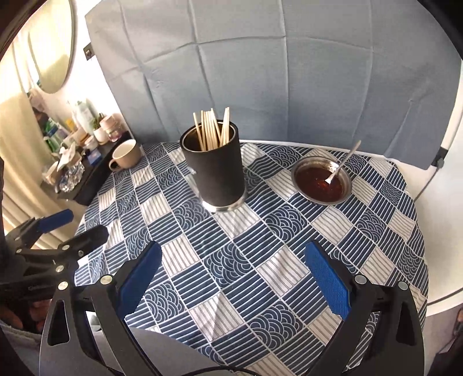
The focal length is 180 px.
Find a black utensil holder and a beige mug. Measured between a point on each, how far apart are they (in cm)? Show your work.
Black utensil holder: at (216, 170), depth ≈ 30.3 cm
Beige mug: at (127, 154), depth ≈ 49.4 cm
Difference in the image plane ≈ 31.8 cm
Depth difference = 49.4 - 30.3 = 19.1 cm
Total distance = √(difference in the image plane² + depth difference²) = √(31.8² + 19.1²) = 37.1 cm
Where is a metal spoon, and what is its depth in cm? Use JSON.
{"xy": [328, 179], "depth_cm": 37.2}
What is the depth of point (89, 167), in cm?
49.3
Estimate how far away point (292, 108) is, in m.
0.400
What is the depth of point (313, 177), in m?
0.388
